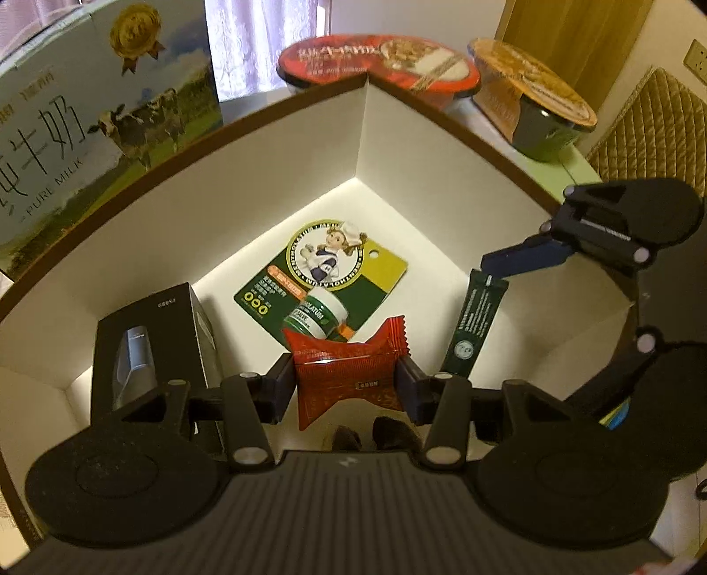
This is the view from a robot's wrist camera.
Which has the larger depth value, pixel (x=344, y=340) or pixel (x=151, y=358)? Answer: pixel (x=344, y=340)
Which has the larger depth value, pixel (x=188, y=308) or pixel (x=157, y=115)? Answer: pixel (x=157, y=115)
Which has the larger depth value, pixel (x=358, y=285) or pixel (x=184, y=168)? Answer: pixel (x=358, y=285)
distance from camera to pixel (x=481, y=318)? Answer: The camera is 16.9 cm from pixel (x=481, y=318).
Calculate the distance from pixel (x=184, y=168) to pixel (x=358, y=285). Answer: Close to 14.9 cm.
